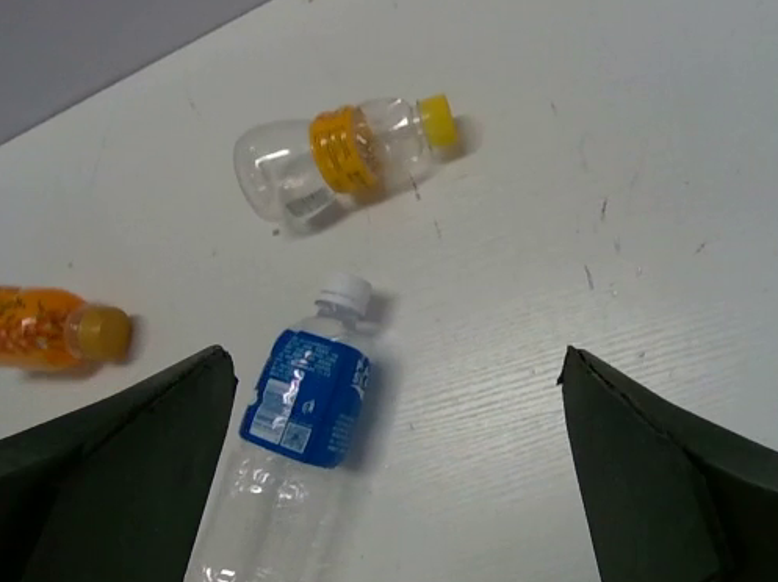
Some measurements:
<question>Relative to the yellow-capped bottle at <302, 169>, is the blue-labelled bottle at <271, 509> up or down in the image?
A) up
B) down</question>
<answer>B</answer>
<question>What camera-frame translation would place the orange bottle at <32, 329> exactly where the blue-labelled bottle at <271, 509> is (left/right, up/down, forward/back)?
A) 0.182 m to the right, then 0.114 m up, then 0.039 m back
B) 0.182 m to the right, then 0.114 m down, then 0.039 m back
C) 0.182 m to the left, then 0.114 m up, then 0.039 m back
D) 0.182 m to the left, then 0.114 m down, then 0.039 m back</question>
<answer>B</answer>
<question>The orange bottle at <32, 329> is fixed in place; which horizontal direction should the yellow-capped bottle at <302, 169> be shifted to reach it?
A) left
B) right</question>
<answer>A</answer>
